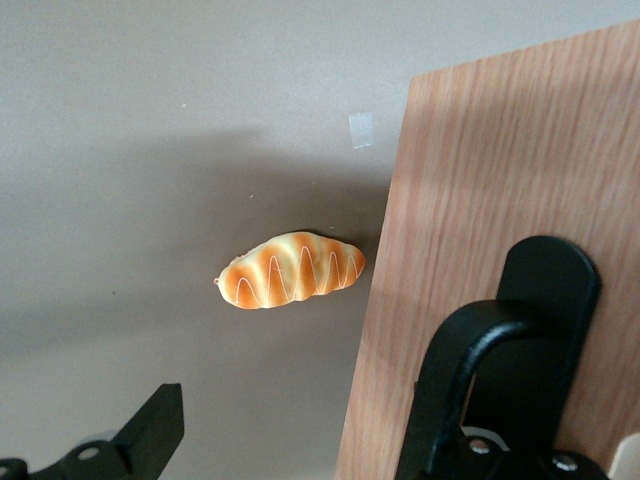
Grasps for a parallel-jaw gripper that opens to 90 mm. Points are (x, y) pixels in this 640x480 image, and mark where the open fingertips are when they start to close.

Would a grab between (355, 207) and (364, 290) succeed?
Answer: No

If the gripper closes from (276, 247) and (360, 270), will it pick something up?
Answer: No

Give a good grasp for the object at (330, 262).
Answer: [[281, 221], [298, 302]]

